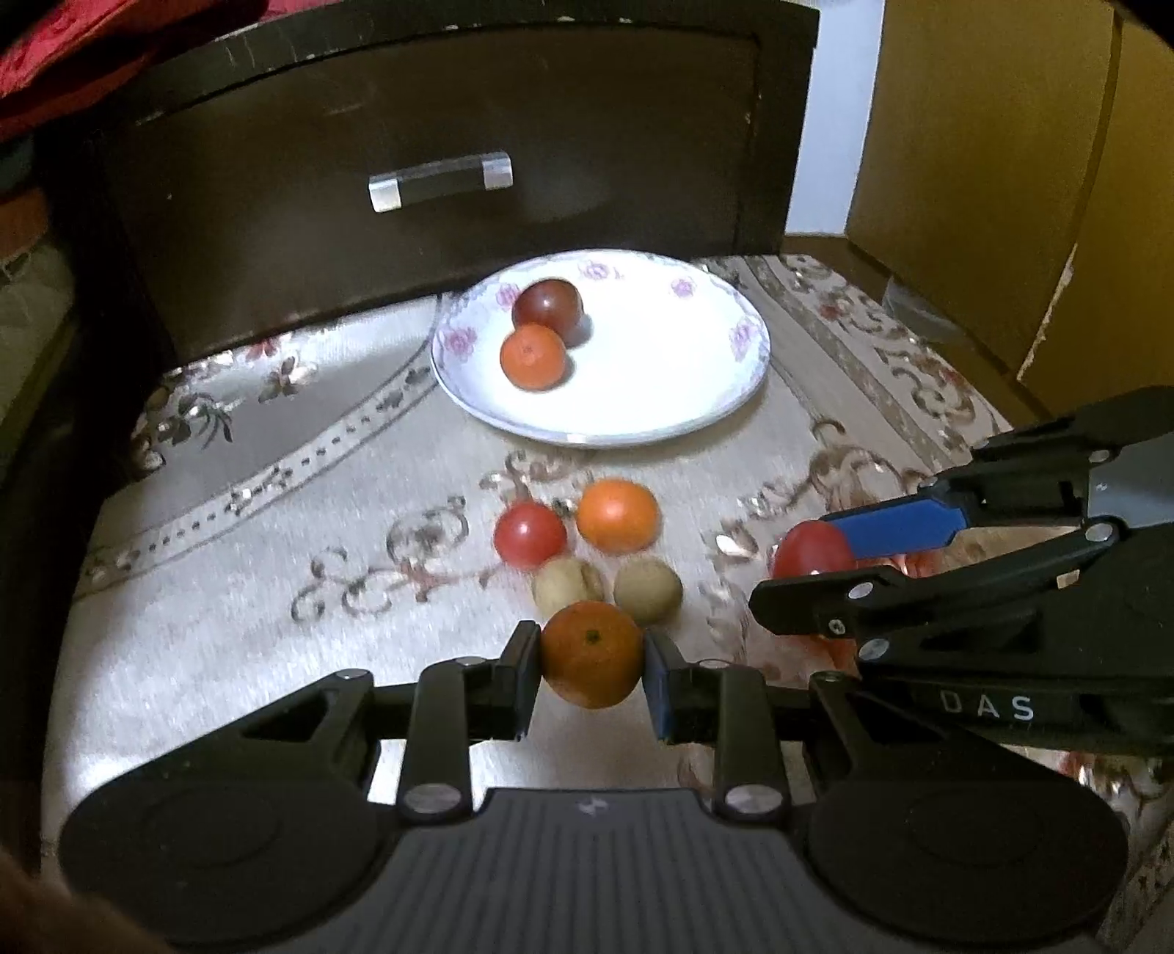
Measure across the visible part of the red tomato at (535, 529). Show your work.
True size ≈ 2.8 cm
Opposite edges: (498, 554), (557, 515)
Size in pixels = √((557 - 498)² + (554 - 515)²) = 71 px
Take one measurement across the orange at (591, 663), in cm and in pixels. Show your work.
True size ≈ 2.9 cm
Opposite edges: (591, 601), (591, 708)
Size in pixels = 708 - 601 = 107 px
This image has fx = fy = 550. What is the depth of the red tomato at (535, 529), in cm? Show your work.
Distance from the camera = focal length × true size / size in pixels = 550 × 2.8 / 71 = 21.7 cm
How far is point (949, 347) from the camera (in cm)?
70.3
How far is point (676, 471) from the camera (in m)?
0.258
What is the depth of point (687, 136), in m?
0.313
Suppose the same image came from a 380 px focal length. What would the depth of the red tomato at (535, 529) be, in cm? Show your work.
Distance from the camera = focal length × true size / size in pixels = 380 × 2.8 / 71 = 15.0 cm
